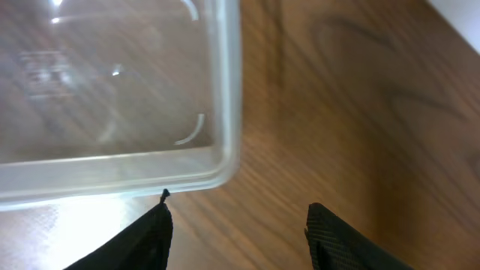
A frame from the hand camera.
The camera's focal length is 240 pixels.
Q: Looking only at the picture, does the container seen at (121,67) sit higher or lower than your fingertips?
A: higher
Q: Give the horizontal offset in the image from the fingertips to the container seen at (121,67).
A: left by 111mm
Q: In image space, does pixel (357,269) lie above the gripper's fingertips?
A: no
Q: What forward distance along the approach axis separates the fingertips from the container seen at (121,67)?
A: 160mm
